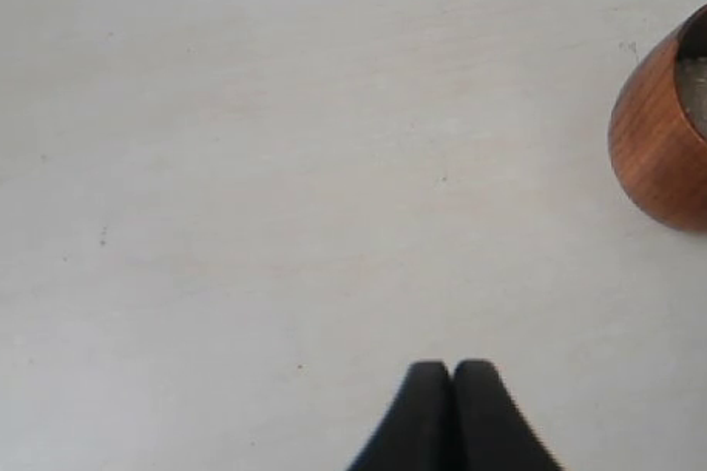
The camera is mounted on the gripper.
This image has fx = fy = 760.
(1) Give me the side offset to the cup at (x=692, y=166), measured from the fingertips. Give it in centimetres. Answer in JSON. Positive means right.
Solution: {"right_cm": 8.0}
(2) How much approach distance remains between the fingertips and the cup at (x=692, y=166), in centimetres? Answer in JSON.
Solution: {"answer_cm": 13.8}
